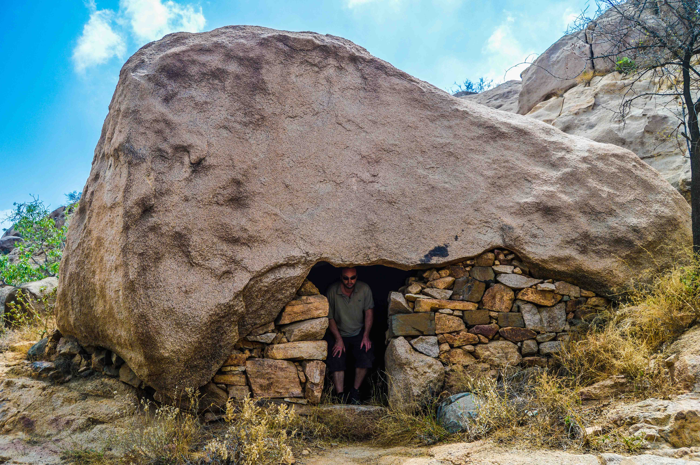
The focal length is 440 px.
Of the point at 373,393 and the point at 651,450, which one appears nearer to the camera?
the point at 651,450

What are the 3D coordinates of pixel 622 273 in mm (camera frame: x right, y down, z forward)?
(2643, 398, 4305)

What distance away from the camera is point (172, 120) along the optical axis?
409 cm

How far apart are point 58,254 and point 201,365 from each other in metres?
6.76

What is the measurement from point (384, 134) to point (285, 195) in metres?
1.25

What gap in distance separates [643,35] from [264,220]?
21.3ft

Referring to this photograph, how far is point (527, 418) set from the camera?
346cm

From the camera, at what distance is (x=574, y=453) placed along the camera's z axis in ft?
9.76

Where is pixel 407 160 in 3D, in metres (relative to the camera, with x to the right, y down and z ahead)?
(0.58, -0.73, 4.50)

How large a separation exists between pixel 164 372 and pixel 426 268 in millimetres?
2528

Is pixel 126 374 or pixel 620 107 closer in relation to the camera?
pixel 126 374

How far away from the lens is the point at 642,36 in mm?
6984

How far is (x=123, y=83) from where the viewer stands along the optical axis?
4.43 meters

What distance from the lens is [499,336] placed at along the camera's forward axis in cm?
439

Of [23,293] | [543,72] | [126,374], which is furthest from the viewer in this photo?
[543,72]

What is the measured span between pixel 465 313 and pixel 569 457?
1.66 m

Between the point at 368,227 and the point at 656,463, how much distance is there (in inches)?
105

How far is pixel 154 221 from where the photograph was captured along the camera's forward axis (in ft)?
12.2

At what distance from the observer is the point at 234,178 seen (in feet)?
13.2

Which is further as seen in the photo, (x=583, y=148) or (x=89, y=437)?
(x=583, y=148)

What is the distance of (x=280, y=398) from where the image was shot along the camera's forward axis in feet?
13.4

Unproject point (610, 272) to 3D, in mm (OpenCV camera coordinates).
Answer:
(2511, 382, 4273)

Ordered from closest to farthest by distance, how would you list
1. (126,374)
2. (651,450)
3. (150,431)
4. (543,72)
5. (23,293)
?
(651,450) → (150,431) → (126,374) → (23,293) → (543,72)
